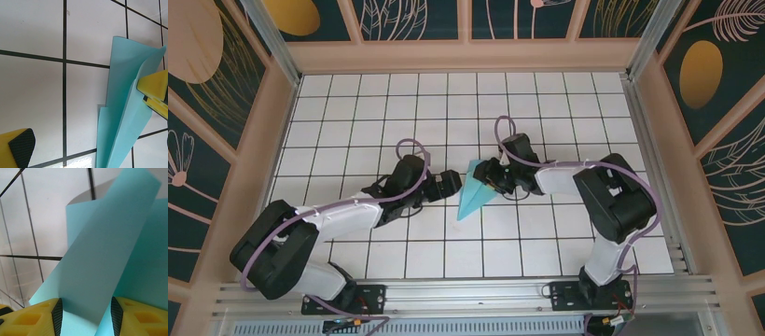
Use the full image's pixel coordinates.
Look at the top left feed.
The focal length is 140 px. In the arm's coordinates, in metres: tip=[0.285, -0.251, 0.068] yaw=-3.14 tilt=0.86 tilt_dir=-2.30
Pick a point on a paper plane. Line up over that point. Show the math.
Paper plane: pixel (124, 105)
Going straight down, the gripper lands at: (64, 124)
Offset right in the picture ≈ 0.084 m
Offset up in the picture ≈ 0.020 m
Picture right, in the arm's axes = (cos(yaw), sin(yaw)) = (cos(-3.14), sin(-3.14)) = (-1.000, -0.002)
Picture up, in the arm's axes = (-sin(yaw), cos(yaw)) = (0.002, -1.000)
Move = offset right × picture right + offset up × picture up = 0.084 × (-1.000, -0.002) + 0.020 × (0.002, -1.000) = (-0.084, -0.020) m
Target = tip + move = (0.285, -0.251) + (-0.084, -0.020) = (0.201, -0.271) m
Distance to move = √((-0.084)² + (-0.020)²) = 0.086 m
Already lined up (within 0.02 m)? 0.086 ≥ 0.02, so no
